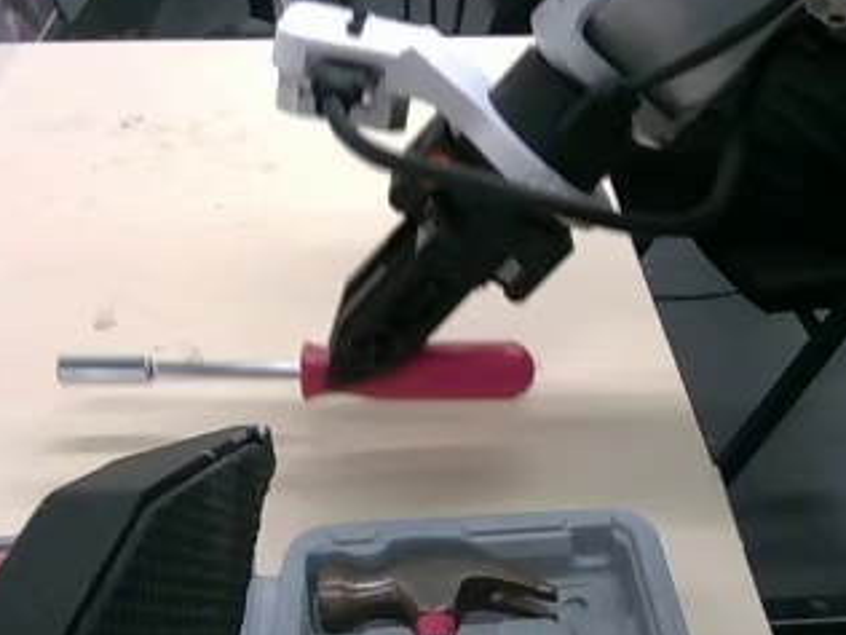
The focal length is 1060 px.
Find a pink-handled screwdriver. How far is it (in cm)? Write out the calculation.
Position in the image: (467, 368)
Opposite edges: (57, 369), (534, 369)
Span in pixels = 534 - 57 = 477 px
Actual span ≈ 18.4 cm
Depth = focal length × actual span / span in pixels = 1060 × 18.4 / 477 = 40.9 cm
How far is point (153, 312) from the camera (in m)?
0.462
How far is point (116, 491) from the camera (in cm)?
7.7
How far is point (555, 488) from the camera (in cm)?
37.6
